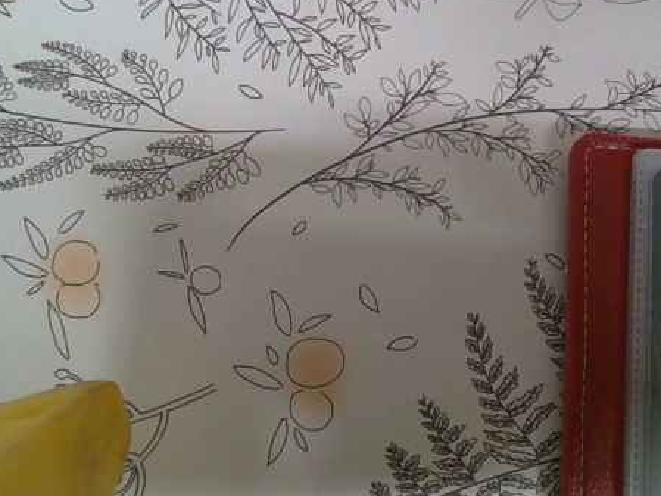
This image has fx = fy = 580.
Tell me which way, left or right, the TCP should go for the card holder at pixel 594,355.
=> Right.
